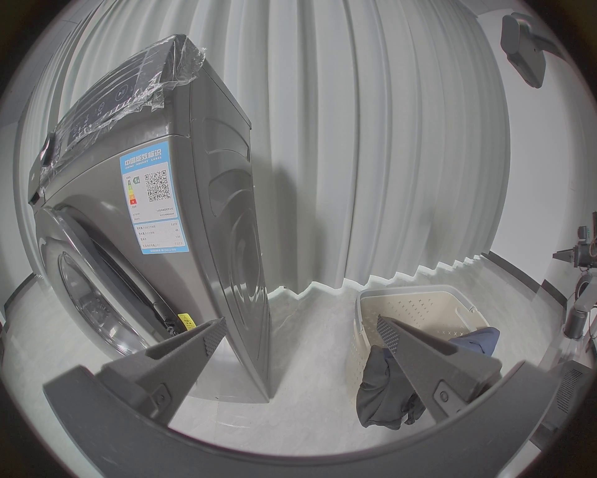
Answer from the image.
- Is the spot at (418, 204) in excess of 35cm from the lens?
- yes
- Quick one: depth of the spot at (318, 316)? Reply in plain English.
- Measured from the camera, the spot at (318, 316) is 76.1cm away.
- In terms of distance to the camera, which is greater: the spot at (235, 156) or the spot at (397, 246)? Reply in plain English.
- Between the spot at (235, 156) and the spot at (397, 246), the one lying at greater depth is the spot at (397, 246).
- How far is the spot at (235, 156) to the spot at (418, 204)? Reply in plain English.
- The segment joining the spot at (235, 156) and the spot at (418, 204) has a length of 98.3cm.
